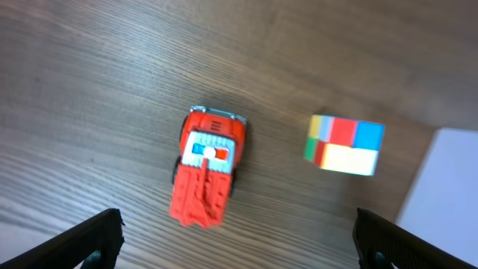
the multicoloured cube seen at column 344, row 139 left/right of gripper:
Right.
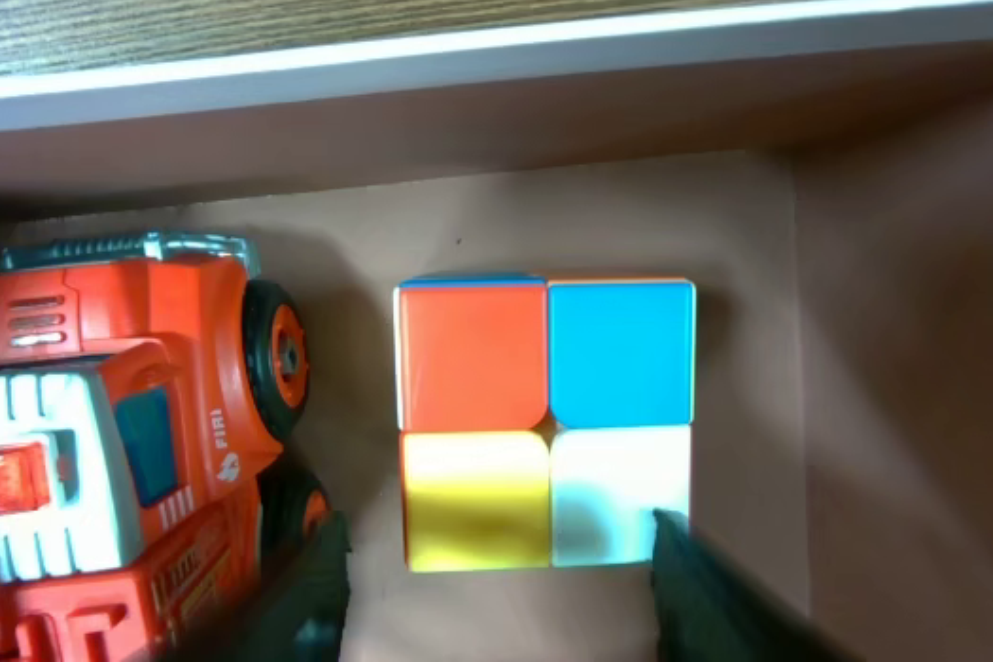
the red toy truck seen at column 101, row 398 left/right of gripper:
Left.
